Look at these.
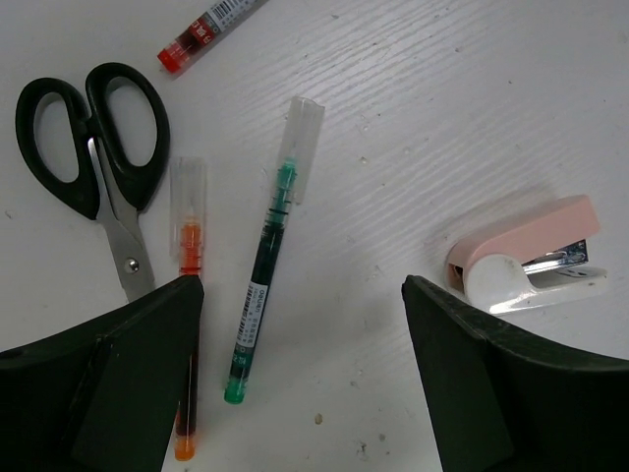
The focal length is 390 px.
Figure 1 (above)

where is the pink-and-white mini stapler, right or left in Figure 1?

Right

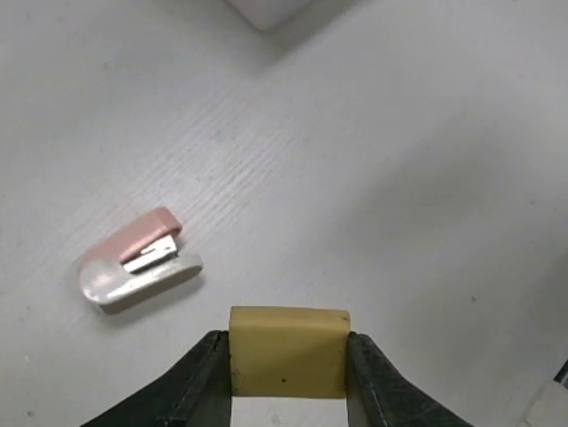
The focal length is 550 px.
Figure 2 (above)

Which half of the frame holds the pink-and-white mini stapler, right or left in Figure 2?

Left

